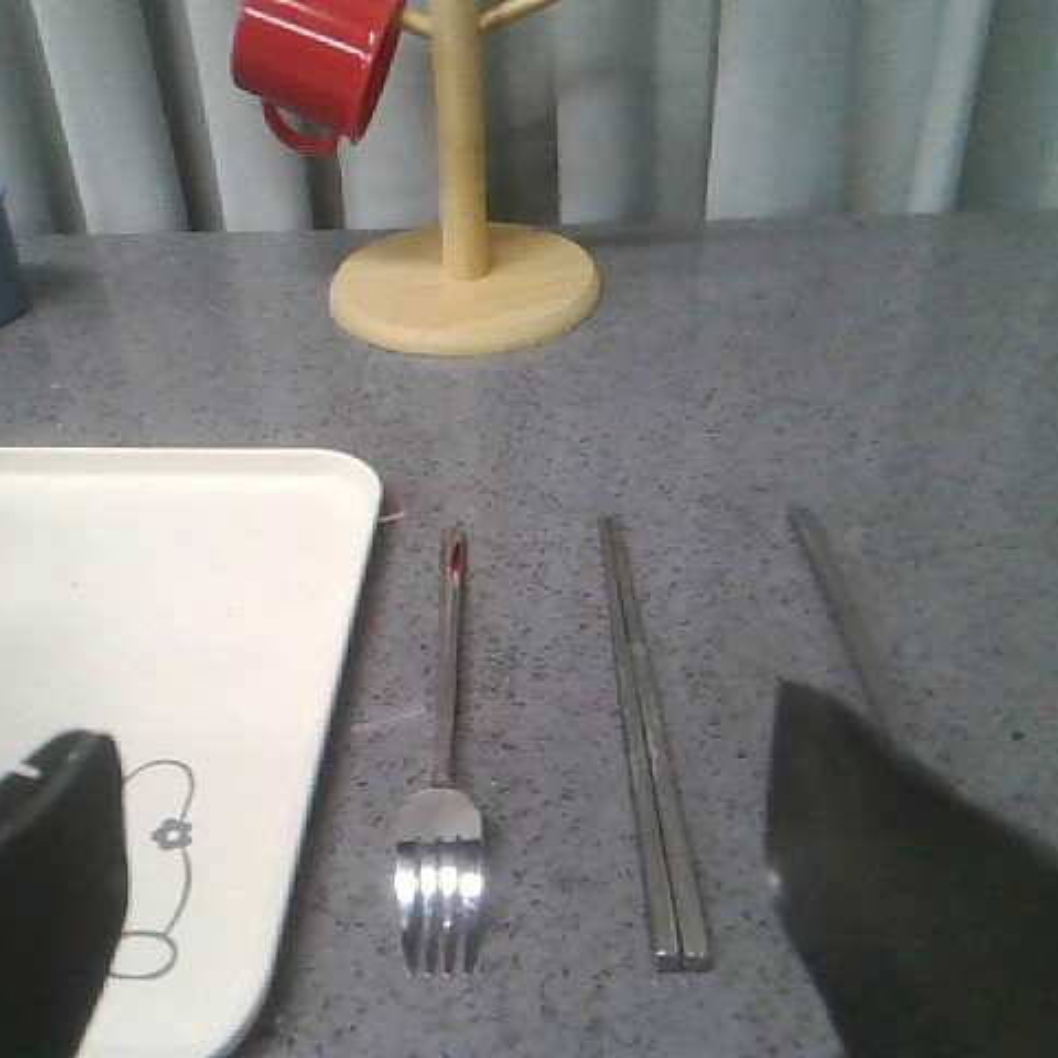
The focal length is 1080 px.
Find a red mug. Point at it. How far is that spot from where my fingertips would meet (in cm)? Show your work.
Where the fingertips would meet: at (459, 801), depth: about 11.7 cm
Red mug: at (318, 56), depth: about 50.9 cm
Forward = object depth - fingertip depth = 50.9 - 11.7 = 39.2 cm
Right of the fingertips: about -5.6 cm
Down from the fingertips: about -24.0 cm
Distance = sqrt(forward^2 + right^2 + down^2) = sqrt(39.2^2 + (-5.6)^2 + (-24.0)^2) = 46.3 cm
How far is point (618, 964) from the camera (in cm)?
27.7
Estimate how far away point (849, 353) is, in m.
0.519
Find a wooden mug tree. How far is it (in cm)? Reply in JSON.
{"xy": [470, 285], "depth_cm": 58.1}
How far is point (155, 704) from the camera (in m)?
0.359
